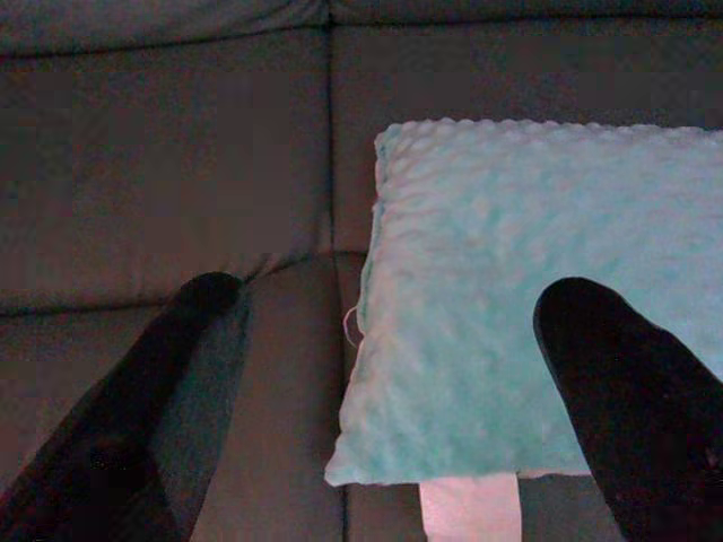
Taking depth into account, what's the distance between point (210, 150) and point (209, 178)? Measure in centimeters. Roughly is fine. About 3 cm
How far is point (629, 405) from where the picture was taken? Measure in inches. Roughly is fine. About 3 in
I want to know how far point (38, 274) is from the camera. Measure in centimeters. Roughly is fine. About 36 cm
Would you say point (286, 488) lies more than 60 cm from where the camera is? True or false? False
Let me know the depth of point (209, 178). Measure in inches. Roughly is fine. About 15 in
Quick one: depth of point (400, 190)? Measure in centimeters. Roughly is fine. About 30 cm
